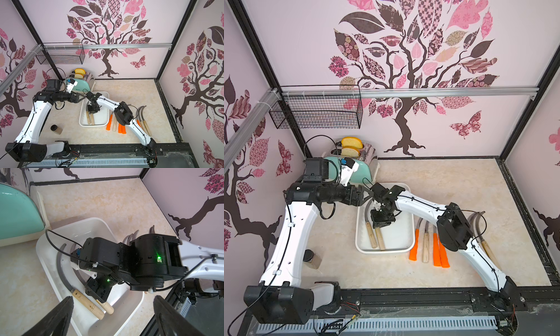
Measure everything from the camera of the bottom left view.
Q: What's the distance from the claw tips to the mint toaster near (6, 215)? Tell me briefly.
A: My estimate: 29.1 centimetres.
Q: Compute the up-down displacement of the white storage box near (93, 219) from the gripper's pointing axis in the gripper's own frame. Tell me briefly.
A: Moving 1.7 centimetres up aligns it.
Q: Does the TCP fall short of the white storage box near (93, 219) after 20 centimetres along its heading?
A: yes
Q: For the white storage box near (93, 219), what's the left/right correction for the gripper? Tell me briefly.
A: 7.3 centimetres left, roughly.
